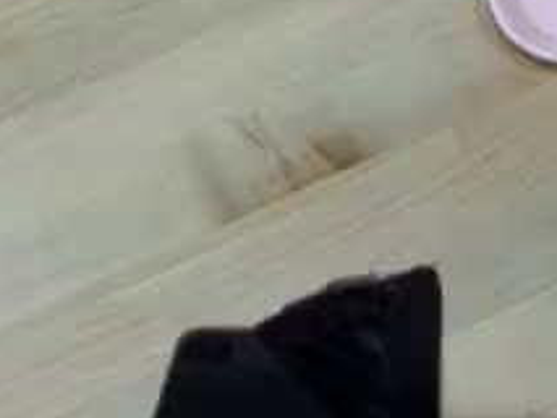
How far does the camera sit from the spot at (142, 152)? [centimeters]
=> The camera is 46.4 cm from the spot at (142, 152).
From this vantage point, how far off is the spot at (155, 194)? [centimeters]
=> The spot at (155, 194) sits about 45.8 cm away.
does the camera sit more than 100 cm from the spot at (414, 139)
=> No.
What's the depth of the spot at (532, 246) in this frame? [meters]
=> Somewhere near 0.425 m.
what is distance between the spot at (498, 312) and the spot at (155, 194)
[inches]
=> My estimate is 6.6 in.
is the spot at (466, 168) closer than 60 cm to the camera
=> Yes.
